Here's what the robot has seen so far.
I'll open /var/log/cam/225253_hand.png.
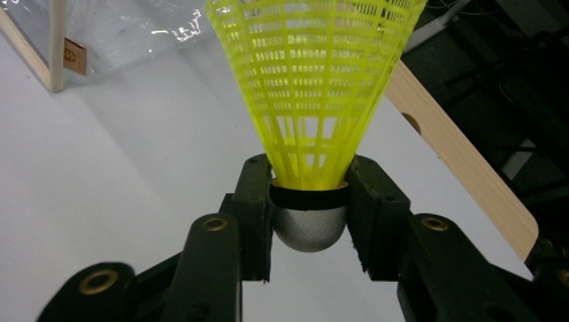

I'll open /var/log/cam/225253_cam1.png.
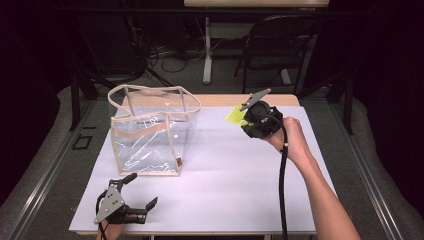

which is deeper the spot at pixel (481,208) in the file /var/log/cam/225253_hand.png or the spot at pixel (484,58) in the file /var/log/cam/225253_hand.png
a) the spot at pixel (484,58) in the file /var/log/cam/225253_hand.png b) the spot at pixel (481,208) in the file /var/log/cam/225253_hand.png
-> a) the spot at pixel (484,58) in the file /var/log/cam/225253_hand.png
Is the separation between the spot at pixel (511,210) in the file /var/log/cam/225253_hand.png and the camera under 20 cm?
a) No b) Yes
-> a) No
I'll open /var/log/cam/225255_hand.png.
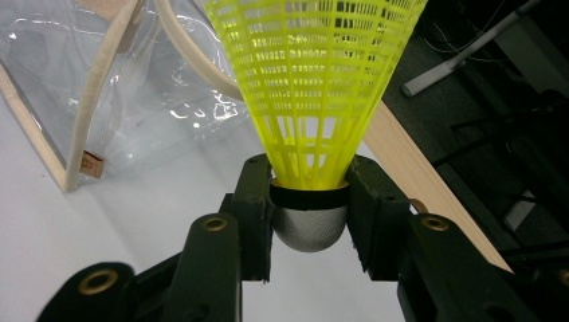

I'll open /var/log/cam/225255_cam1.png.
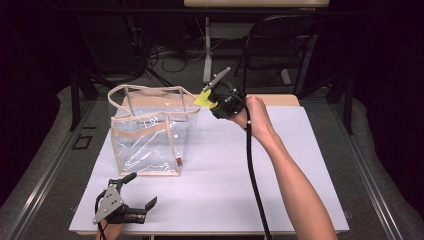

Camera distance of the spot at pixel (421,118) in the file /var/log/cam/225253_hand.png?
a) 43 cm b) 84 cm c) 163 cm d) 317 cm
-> a) 43 cm
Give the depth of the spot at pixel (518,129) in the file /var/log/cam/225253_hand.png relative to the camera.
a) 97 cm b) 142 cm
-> b) 142 cm
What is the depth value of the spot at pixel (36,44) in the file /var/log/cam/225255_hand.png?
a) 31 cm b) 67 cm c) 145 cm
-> a) 31 cm
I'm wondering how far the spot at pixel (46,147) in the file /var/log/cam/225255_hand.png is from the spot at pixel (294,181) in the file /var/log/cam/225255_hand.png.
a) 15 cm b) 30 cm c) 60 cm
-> b) 30 cm
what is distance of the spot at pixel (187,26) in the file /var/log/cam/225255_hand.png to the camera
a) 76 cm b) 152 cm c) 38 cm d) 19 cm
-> c) 38 cm
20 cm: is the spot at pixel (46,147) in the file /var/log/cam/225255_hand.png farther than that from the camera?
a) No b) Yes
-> b) Yes
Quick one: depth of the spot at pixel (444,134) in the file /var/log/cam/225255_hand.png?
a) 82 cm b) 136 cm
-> b) 136 cm
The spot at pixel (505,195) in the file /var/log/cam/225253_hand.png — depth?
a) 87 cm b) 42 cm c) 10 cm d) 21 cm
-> b) 42 cm
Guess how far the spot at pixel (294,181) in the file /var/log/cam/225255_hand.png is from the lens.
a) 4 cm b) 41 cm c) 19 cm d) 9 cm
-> d) 9 cm
